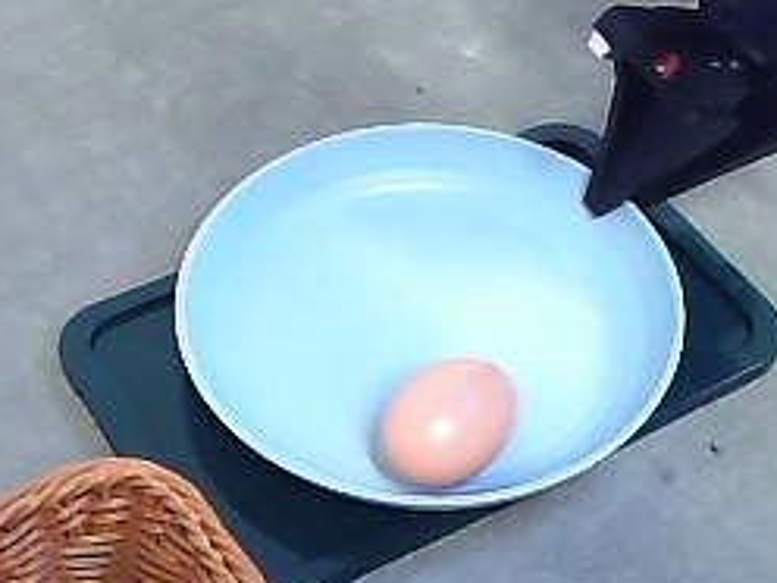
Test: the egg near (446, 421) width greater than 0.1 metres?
no
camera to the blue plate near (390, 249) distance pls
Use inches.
24.5
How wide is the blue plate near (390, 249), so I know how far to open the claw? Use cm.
20.2
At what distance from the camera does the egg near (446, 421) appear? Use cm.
53.1
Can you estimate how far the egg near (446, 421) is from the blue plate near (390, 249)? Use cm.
12.1
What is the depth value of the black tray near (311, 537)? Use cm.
53.1
